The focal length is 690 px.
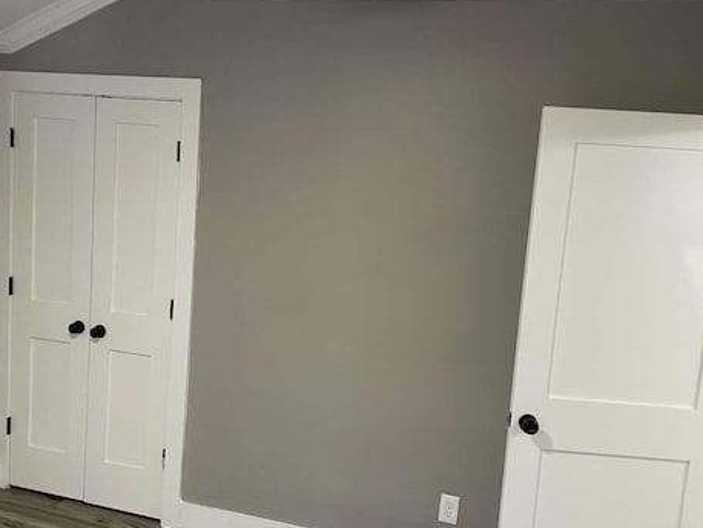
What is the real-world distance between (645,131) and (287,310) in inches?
61.8

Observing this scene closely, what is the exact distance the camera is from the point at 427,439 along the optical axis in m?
2.92

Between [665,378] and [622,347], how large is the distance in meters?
0.18

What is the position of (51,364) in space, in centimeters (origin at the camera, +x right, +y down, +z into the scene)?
(-152, 51, 342)

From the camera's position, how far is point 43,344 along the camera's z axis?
3.43 m

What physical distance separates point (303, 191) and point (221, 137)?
1.48 feet

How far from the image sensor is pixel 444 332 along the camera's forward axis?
2.86m

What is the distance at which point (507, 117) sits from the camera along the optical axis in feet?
9.00

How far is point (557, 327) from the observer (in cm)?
244

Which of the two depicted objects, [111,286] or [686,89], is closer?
[686,89]

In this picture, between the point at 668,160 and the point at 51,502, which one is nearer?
the point at 668,160

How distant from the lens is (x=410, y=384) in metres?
2.92

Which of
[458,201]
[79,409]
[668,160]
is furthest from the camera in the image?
[79,409]

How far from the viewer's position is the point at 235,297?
3.11 meters

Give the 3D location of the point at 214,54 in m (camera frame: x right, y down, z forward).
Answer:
(-0.60, -0.92, 3.03)

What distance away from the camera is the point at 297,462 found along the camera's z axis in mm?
3085

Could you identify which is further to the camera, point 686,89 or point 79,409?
point 79,409

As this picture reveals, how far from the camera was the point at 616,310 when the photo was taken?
2410 millimetres

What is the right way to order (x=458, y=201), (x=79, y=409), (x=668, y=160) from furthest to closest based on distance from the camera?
(x=79, y=409), (x=458, y=201), (x=668, y=160)

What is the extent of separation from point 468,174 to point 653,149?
69 cm

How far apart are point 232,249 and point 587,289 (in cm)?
151

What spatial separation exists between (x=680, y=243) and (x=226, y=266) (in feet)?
5.98

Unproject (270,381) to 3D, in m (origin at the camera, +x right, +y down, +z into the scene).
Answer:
(-0.36, 0.53, 3.09)
